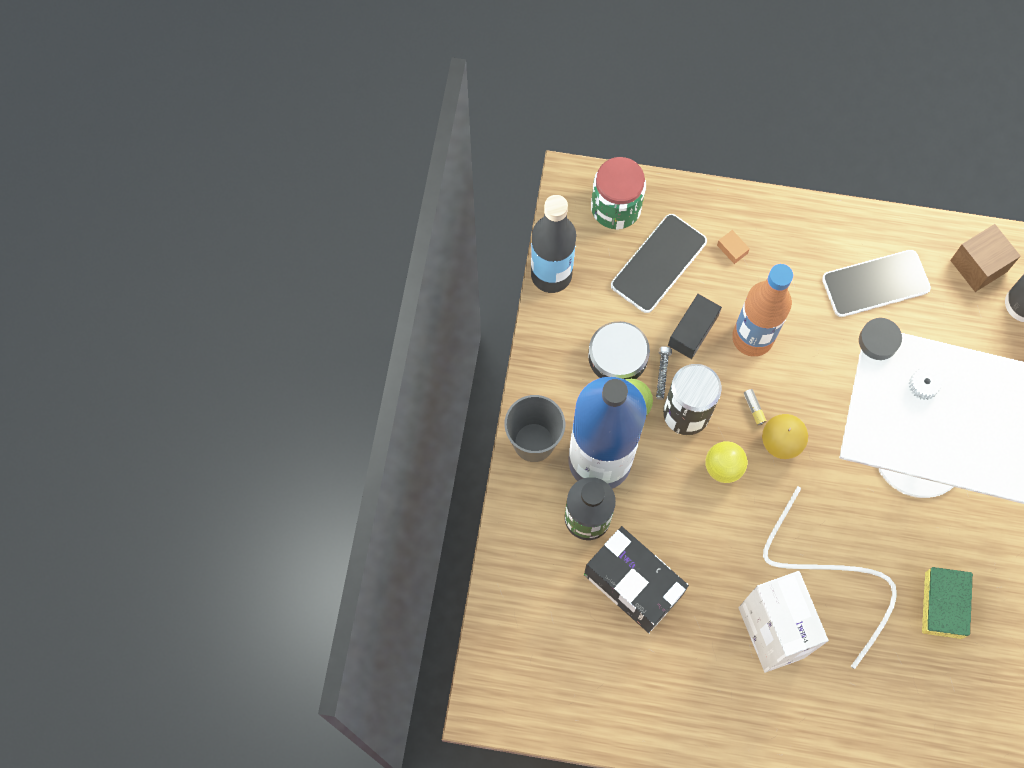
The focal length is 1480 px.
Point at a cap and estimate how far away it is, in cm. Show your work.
Position in the image: (880, 338)
Opposite edges: (859, 339), (901, 339)
Size in pixels = 901 − 859 = 42 px
Actual size ≈ 5.4 cm
Distance = focal length × actual size / size in pixels = 1480 × 5.4 / 42 = 190.3 cm
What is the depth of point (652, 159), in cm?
316.2
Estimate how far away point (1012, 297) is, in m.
2.086
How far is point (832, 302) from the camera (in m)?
2.110
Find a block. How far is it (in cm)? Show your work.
Position in the image: (985, 257)
Opposite edges: (962, 275), (1007, 239)
Size in pixels = √((1007 − 962)² + (275 − 239)²) = 58 px
Actual size ≈ 7.9 cm
Distance = focal length × actual size / size in pixels = 1480 × 7.9 / 58 = 201.6 cm
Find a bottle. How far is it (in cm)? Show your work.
Position in the image: (764, 313)
Opposite edges: (746, 300), (785, 319)
Size in pixels = √((785 − 746)² + (319 − 300)²) = 43 px
Actual size ≈ 5.8 cm
Distance = focal length × actual size / size in pixels = 1480 × 5.8 / 43 = 199.6 cm
